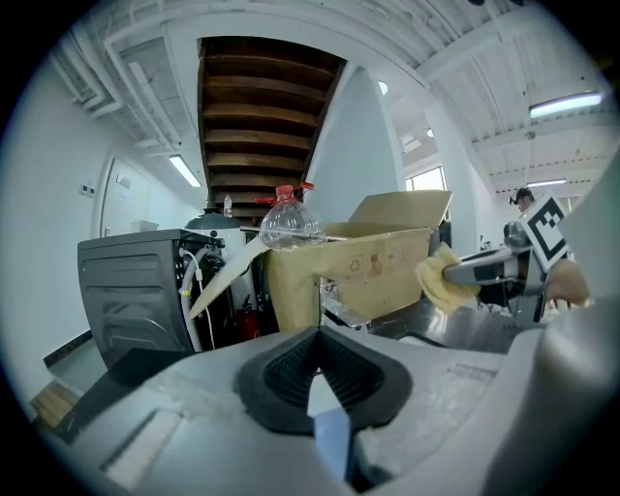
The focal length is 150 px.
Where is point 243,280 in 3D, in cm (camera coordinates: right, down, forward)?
(-57.3, 25.1, 112.9)

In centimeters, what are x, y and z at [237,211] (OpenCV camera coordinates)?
(-115.7, -59.6, 206.8)

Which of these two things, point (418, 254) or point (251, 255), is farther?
point (418, 254)

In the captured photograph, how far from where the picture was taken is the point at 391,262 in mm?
383

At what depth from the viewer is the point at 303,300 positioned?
1.064 feet

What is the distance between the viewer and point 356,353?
65 mm

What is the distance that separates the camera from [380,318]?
1.317 feet

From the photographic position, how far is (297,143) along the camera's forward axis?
1429 mm

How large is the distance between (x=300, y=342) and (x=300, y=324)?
0.28 m

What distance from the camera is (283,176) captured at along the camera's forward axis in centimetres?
182.7

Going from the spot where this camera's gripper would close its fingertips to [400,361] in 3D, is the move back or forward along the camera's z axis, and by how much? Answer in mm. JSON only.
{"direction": "back", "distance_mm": 58}

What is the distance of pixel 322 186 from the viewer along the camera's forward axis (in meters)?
1.67

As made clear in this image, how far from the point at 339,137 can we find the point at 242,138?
100.5cm

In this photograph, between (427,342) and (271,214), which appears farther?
(271,214)

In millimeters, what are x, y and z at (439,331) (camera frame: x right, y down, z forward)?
(328, 212, 278)

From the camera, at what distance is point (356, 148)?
1017 mm

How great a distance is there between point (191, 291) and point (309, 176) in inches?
83.44

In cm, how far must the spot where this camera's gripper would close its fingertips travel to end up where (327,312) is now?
15.6

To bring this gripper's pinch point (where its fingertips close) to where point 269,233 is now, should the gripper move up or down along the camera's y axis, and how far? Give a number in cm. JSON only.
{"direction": "up", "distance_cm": 10.4}

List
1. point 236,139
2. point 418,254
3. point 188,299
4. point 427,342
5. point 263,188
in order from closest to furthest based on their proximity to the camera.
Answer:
point 427,342 < point 188,299 < point 418,254 < point 236,139 < point 263,188

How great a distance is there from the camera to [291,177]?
6.114ft

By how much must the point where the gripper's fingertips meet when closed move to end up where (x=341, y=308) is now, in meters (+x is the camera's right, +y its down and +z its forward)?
(0.045, 0.055, 0.147)

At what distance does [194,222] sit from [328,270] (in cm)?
116.0

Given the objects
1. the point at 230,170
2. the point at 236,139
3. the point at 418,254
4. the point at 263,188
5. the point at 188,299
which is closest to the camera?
the point at 188,299

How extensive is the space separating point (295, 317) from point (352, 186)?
111.7 centimetres

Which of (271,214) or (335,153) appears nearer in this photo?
(271,214)

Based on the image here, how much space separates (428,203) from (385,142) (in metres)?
0.55
